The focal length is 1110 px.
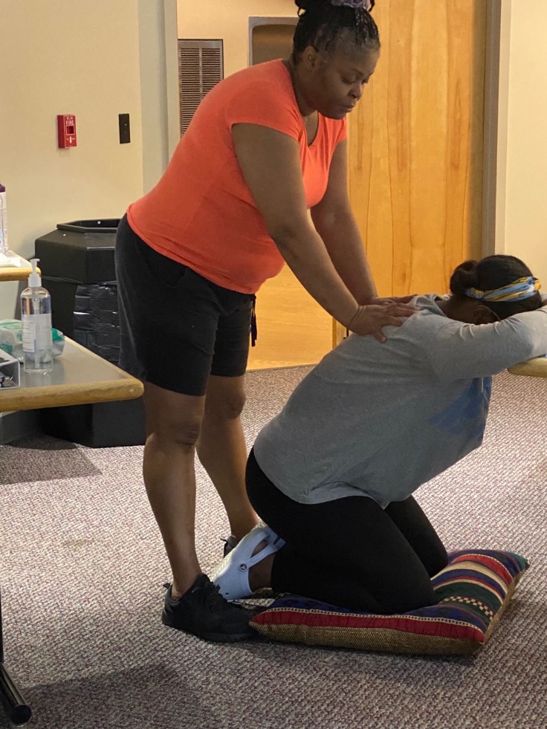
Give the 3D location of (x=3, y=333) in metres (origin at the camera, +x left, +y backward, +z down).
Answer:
(0.54, -2.25, -0.06)

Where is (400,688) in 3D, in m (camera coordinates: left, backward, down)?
(-0.25, -2.21, 0.65)

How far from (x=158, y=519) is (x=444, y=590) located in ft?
2.12

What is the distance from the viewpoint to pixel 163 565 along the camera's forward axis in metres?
2.89

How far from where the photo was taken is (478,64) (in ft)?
17.1

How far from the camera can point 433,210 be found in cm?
527

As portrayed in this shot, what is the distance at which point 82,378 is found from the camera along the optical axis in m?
2.04

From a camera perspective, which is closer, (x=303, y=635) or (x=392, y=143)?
(x=303, y=635)

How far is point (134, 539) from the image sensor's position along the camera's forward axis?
10.1ft

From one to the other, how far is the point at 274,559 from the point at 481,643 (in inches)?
19.6

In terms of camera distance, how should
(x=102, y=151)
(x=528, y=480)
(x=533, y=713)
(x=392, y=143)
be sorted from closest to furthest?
(x=533, y=713) → (x=528, y=480) → (x=102, y=151) → (x=392, y=143)

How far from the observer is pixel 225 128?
87.2 inches

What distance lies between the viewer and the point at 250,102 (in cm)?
218

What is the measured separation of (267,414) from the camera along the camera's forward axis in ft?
14.6

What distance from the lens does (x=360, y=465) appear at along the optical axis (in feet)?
7.63

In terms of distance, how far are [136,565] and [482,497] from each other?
113 cm

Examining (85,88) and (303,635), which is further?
(85,88)

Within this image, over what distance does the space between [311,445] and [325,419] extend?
0.06 meters

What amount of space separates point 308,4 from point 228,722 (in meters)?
1.40

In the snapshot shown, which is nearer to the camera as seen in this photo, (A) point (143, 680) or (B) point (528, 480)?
(A) point (143, 680)

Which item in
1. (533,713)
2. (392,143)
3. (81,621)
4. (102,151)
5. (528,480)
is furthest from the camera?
(392,143)

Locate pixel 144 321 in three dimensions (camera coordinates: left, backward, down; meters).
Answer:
(0.27, -2.36, -0.09)

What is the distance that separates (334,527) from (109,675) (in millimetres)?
558
